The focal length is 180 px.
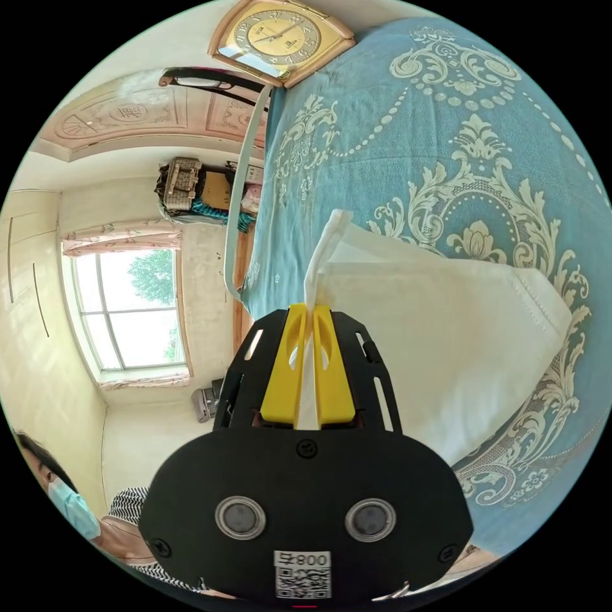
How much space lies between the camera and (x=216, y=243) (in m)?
2.251

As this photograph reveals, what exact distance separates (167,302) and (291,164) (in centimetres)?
291.2

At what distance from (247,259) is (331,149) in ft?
7.531

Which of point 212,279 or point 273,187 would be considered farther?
point 212,279

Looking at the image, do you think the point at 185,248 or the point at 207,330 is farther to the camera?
the point at 207,330

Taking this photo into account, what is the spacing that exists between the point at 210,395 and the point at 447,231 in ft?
12.582

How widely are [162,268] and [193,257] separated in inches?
20.98

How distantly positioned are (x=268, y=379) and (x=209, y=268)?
272.0 centimetres

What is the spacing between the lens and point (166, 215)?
140.6 cm

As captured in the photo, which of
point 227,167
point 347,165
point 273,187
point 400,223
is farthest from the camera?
point 227,167

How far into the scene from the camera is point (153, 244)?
174.4cm

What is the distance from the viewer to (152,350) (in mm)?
2502

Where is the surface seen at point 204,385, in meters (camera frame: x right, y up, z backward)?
(-1.992, -1.541, -3.014)

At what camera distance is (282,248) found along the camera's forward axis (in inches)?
16.79

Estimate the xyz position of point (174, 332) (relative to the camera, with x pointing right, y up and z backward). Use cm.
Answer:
(-224.8, -43.3, -259.4)

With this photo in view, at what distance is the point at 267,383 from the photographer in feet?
0.226

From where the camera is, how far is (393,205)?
0.617 ft

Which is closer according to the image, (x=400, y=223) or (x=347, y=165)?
(x=400, y=223)

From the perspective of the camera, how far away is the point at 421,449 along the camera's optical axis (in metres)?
0.040

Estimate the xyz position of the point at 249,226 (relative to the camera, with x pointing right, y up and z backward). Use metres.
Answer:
(-0.734, 1.036, -2.167)

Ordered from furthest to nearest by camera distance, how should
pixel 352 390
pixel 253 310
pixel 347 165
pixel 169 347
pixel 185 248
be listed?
pixel 169 347 > pixel 185 248 > pixel 253 310 > pixel 347 165 > pixel 352 390

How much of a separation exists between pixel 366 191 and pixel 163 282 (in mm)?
2971

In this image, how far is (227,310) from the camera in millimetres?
2747
